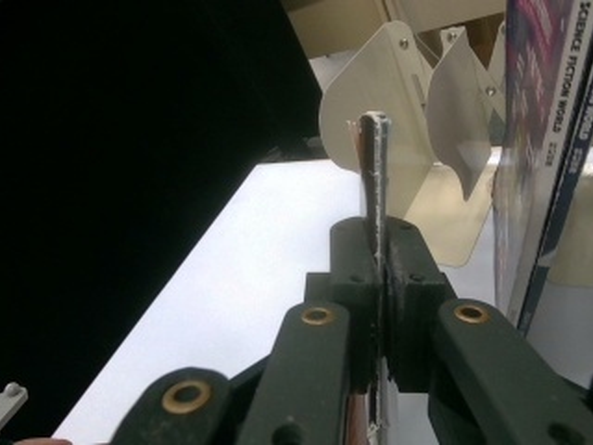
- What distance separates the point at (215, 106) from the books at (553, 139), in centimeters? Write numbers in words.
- One hundred fifty-eight centimetres
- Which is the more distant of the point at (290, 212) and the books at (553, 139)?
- The point at (290, 212)
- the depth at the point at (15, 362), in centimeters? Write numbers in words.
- One hundred eleven centimetres
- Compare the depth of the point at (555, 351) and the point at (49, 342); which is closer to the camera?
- The point at (555, 351)
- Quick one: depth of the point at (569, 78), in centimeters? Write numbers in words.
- Thirteen centimetres
